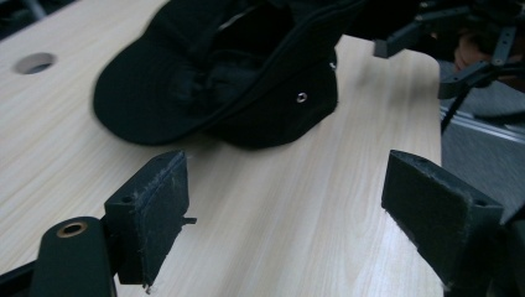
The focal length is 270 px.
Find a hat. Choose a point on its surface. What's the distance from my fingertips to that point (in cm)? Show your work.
Where the fingertips would meet: pixel (285, 166), depth: about 11.4 cm
Hat: pixel (213, 72), depth: about 34.1 cm
Ahead = object depth - fingertip depth = 34.1 - 11.4 = 22.7 cm
Right of the fingertips: about -7.2 cm
Down from the fingertips: about -10.4 cm
Distance = sqrt(ahead^2 + right^2 + down^2) = sqrt(22.7^2 + (-7.2)^2 + (-10.4)^2) = 26.0 cm
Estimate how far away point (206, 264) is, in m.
0.214
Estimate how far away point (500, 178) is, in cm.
103.8
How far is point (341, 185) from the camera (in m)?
0.263
